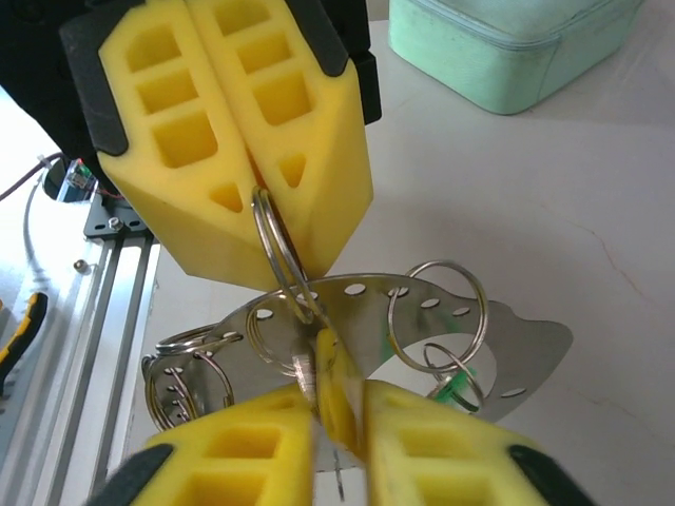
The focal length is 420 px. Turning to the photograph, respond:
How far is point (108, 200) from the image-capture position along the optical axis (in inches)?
16.68

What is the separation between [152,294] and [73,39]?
315 mm

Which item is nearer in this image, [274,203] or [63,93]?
[274,203]

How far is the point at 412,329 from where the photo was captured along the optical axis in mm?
107

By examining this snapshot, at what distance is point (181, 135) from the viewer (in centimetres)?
7.6

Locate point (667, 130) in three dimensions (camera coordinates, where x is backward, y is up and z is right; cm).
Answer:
(-44.4, 13.3, 35.8)

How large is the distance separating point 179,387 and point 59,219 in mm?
404

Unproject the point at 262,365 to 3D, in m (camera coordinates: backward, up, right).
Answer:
(-0.107, -0.029, -0.019)

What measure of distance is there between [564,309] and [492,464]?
1.067ft

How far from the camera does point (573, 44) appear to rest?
429 mm

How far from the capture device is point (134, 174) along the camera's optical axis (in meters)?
0.073

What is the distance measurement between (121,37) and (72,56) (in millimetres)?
11

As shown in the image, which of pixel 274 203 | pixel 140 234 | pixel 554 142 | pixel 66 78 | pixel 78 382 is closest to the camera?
pixel 274 203

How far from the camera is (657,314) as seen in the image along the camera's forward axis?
33.1cm

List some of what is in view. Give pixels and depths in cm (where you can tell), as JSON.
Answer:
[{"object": "yellow-headed key", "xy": [338, 388], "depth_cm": 8.1}, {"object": "green-headed key", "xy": [454, 388]}, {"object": "keyring", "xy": [422, 290]}]

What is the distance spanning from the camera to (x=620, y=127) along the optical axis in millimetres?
450

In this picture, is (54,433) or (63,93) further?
(54,433)

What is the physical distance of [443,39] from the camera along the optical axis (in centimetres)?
46.1
